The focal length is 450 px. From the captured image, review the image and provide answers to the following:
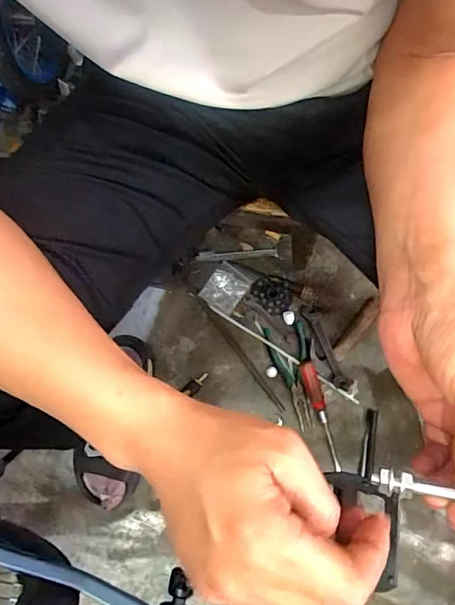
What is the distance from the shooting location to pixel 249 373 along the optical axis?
31.95 inches

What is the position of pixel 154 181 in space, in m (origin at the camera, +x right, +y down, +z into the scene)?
(-0.068, -0.113, 0.417)

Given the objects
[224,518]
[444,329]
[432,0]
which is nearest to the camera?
[224,518]

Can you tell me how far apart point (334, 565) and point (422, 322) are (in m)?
0.135

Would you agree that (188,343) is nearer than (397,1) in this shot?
No

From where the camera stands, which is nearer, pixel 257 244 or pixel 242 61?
pixel 242 61

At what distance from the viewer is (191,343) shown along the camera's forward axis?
2.704ft

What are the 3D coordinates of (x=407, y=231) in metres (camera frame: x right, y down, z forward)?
(0.119, -0.047, 0.296)

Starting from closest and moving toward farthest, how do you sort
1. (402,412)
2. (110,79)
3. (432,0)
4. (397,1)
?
(432,0) < (397,1) < (110,79) < (402,412)

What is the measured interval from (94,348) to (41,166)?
19.0 cm

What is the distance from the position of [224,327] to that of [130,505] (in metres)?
0.344

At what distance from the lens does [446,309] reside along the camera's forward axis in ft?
0.816

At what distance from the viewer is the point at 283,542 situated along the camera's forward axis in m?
0.196

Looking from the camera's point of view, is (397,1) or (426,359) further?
(397,1)

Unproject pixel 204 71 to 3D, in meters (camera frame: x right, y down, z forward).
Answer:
(-0.018, -0.181, 0.348)

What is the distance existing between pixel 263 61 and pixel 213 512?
32.7cm

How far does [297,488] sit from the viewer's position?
0.221 metres

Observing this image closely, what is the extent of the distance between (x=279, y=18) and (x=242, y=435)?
0.298m

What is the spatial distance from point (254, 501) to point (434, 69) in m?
0.326

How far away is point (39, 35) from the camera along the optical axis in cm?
87.1

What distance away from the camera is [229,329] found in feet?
2.755

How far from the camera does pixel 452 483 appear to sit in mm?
252

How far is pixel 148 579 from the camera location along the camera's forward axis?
77.1 centimetres
